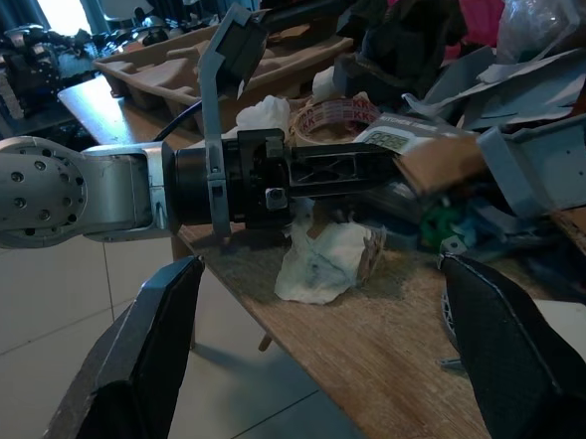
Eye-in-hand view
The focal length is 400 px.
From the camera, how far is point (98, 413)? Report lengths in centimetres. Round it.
About 6cm
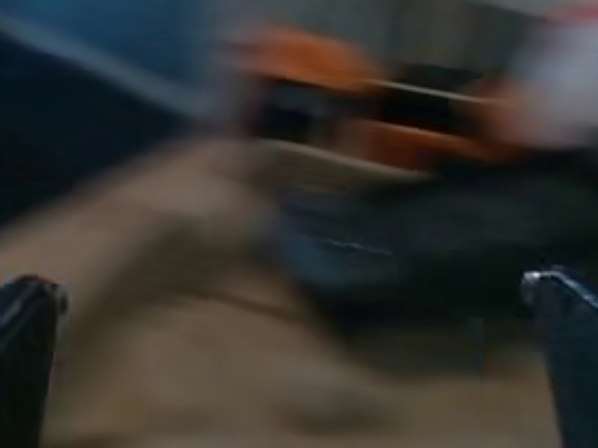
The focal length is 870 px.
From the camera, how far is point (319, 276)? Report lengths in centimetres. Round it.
About 42cm
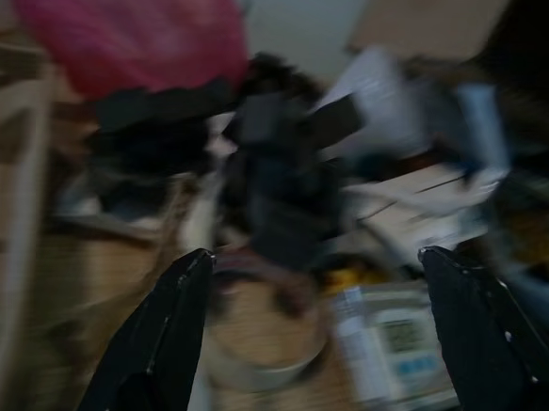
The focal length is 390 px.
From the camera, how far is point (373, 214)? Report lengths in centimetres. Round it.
About 27cm
